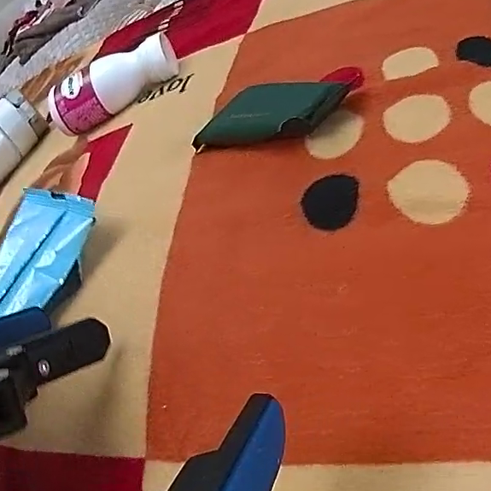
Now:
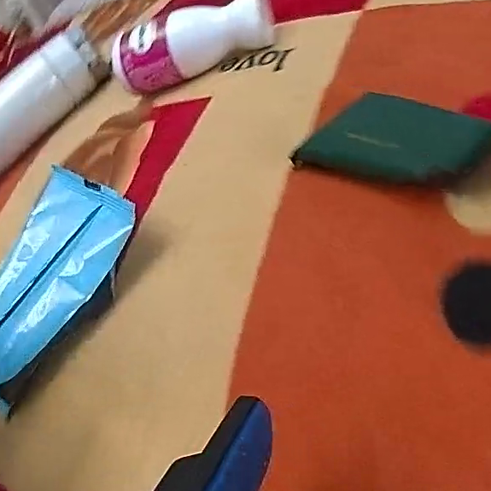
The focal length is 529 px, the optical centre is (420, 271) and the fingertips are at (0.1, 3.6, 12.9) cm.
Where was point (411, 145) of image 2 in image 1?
[276, 110]
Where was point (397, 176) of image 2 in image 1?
[267, 134]
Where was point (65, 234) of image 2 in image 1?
[38, 237]
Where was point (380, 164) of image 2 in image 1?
[254, 128]
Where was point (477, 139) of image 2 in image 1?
[323, 94]
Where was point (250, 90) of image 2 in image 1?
[162, 111]
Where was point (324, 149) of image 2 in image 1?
[215, 130]
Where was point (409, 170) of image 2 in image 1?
[274, 127]
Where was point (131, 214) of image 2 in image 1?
[91, 210]
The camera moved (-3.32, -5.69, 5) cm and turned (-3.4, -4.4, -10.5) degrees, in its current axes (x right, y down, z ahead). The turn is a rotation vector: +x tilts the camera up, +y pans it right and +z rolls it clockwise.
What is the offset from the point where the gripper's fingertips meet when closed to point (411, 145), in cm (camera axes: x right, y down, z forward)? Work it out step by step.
Match in image 1: (276, 110)
Lens distortion: too large to triangulate
Estimated depth ~ 19.8 cm
Right of the camera = (x - centre x) * depth / focal length = (411 - 420) * 19.8 / 529 = -0.3 cm
Down from the camera = (y - centre y) * depth / focal length = (145 - 271) * 19.8 / 529 = -4.7 cm
From the fingertips = (right, down, depth) - fingertips = (-0.3, -4.7, 19.8) - (0.1, 3.6, 12.9) = (-0.4, -8.3, 6.9) cm
Would closing now pinch that exact spot? no
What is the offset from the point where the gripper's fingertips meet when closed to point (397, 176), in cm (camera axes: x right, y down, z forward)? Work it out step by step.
Match in image 1: (267, 134)
Lens distortion: too large to triangulate
Estimated depth ~ 19.5 cm
Right of the camera = (x - centre x) * depth / focal length = (397 - 420) * 19.5 / 529 = -0.8 cm
Down from the camera = (y - centre y) * depth / focal length = (176 - 271) * 19.5 / 529 = -3.5 cm
From the fingertips = (right, down, depth) - fingertips = (-0.8, -3.5, 19.5) - (0.1, 3.6, 12.9) = (-0.9, -7.1, 6.6) cm
Would closing now pinch that exact spot? no
